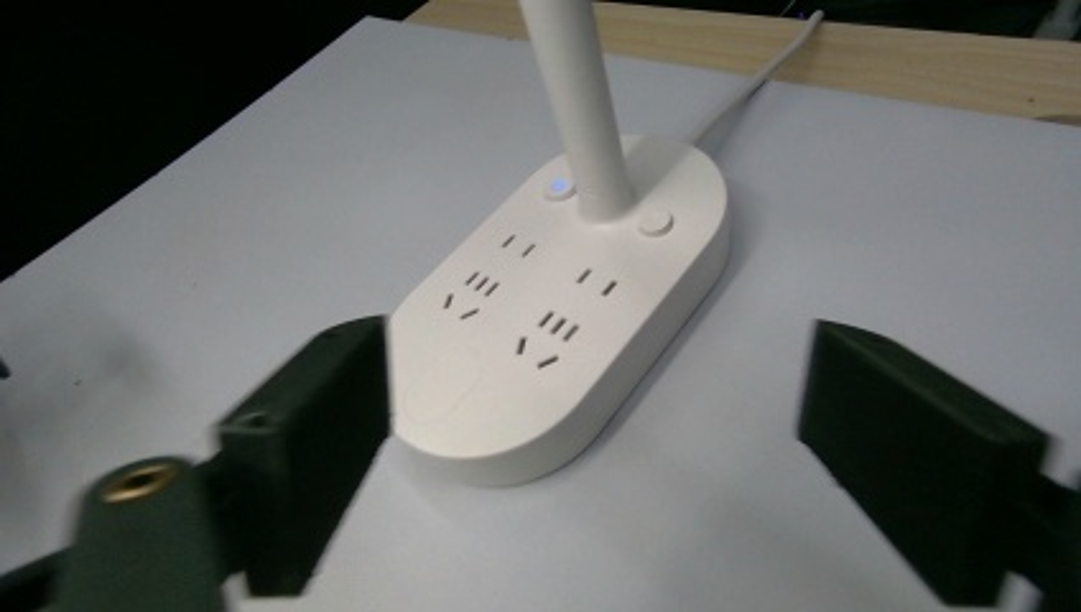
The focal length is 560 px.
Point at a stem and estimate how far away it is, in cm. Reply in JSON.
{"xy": [580, 103], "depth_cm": 19.4}
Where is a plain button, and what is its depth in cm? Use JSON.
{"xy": [656, 223], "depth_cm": 22.5}
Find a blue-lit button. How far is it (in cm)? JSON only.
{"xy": [557, 189], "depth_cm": 25.5}
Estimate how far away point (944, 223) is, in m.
0.224
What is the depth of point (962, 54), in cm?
30.9
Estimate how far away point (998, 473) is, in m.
0.062
